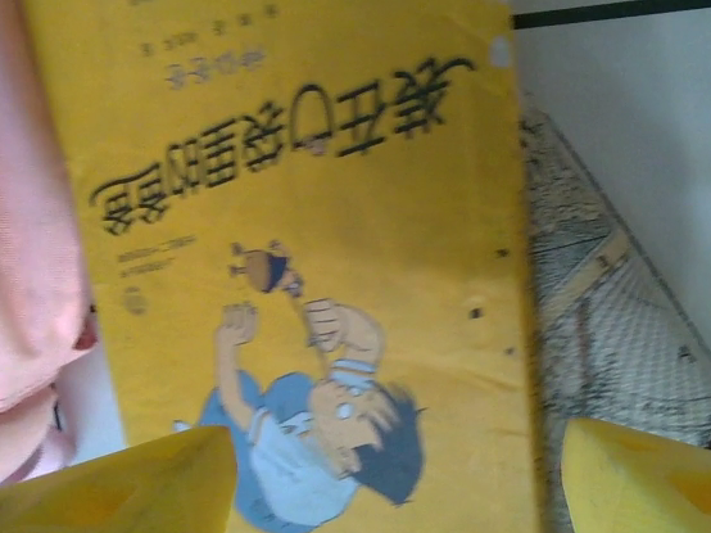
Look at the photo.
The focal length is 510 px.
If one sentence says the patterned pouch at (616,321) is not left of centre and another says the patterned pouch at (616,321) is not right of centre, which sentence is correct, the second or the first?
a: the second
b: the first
b
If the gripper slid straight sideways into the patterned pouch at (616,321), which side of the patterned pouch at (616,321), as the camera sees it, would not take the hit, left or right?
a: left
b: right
b
